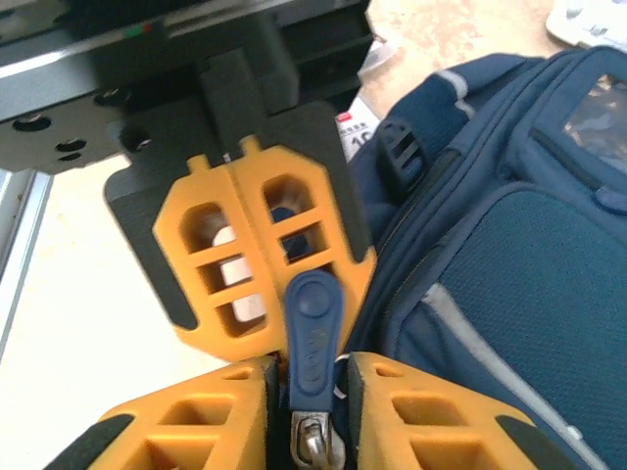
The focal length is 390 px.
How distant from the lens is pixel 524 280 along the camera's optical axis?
0.145 meters

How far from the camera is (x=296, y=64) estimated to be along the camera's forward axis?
0.350 feet

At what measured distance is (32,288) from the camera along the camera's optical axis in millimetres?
209

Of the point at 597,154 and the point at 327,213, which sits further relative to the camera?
the point at 597,154

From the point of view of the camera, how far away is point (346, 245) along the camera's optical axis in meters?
0.093

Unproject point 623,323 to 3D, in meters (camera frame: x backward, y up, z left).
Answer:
(-0.147, -0.035, -0.120)

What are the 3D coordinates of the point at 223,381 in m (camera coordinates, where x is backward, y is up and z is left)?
(-0.075, -0.029, 0.017)

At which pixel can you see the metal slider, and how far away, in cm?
(313,442), 8.2 cm

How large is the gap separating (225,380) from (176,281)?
2.5 centimetres

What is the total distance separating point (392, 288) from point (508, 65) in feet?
0.743

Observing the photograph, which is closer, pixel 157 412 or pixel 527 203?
pixel 157 412

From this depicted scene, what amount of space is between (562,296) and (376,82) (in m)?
0.241

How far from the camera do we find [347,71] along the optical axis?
12.4cm

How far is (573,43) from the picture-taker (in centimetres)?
37.0

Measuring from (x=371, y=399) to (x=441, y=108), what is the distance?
20.4 cm

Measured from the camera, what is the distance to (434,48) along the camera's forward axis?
36.4cm

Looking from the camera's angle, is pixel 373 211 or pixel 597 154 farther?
pixel 597 154

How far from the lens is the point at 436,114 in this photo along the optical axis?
22.7cm
